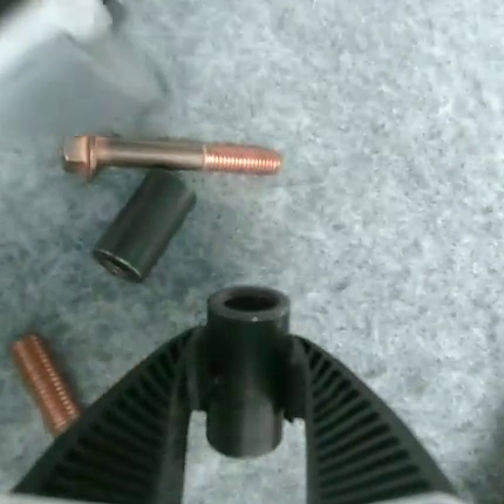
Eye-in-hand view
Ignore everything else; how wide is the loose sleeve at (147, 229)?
1.8cm
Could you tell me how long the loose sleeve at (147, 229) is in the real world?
It measures roughly 3.8cm.
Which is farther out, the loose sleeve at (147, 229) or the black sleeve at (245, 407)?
The loose sleeve is the farther one.
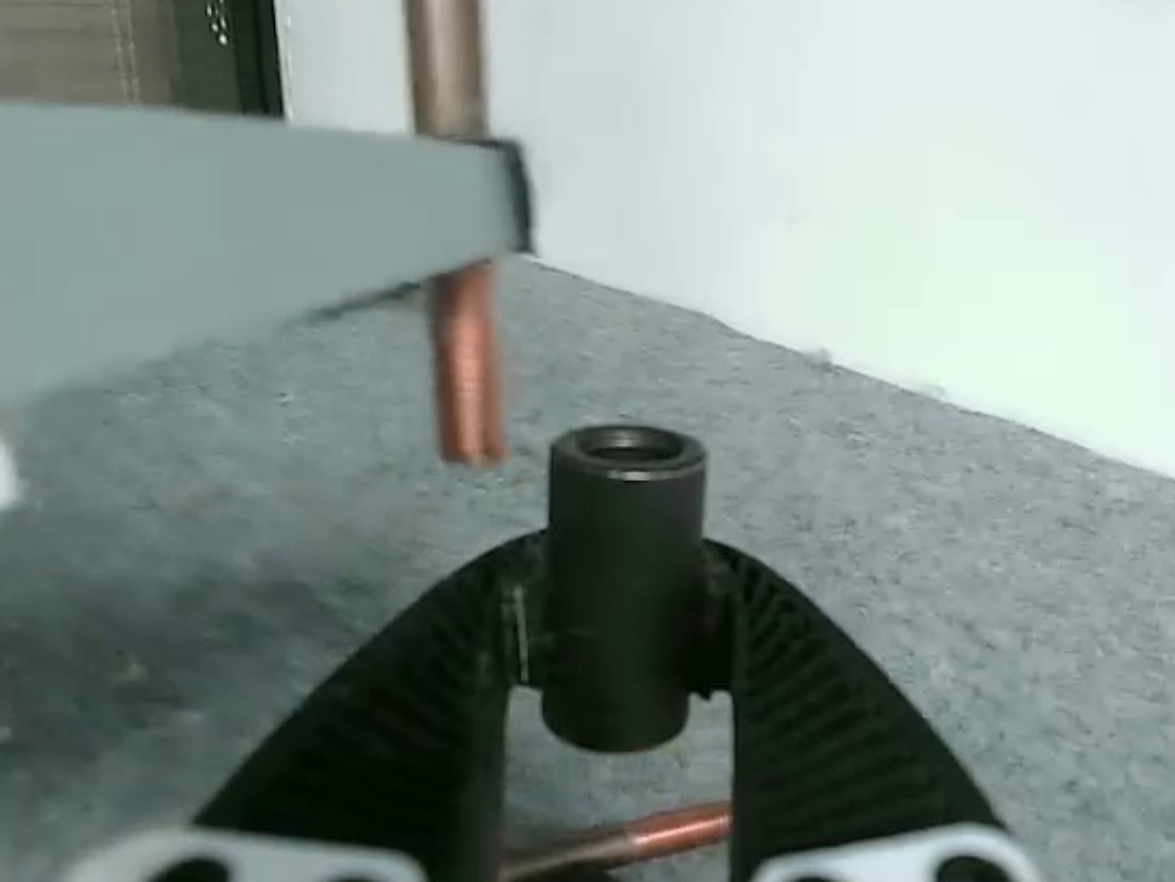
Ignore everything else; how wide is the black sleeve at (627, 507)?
2.0cm
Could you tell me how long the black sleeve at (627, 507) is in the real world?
It measures roughly 4.0cm.
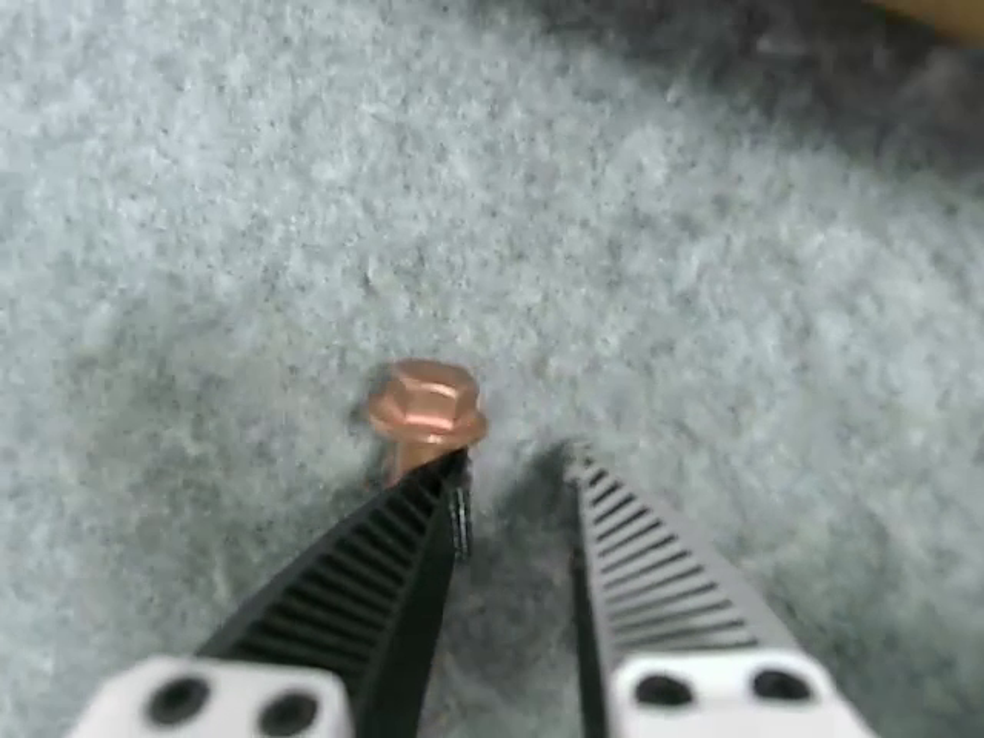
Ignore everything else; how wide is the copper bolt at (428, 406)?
1.8cm
